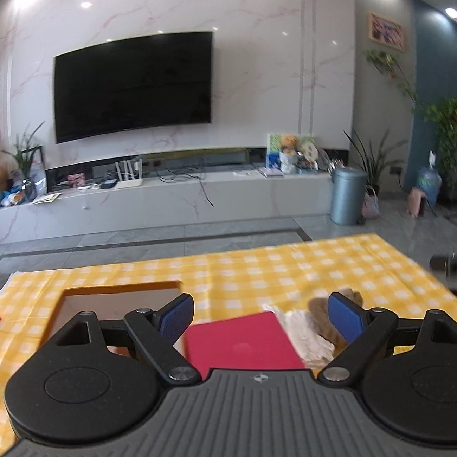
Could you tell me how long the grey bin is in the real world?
approx. 40.3 centimetres
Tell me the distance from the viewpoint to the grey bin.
approx. 167.2 centimetres
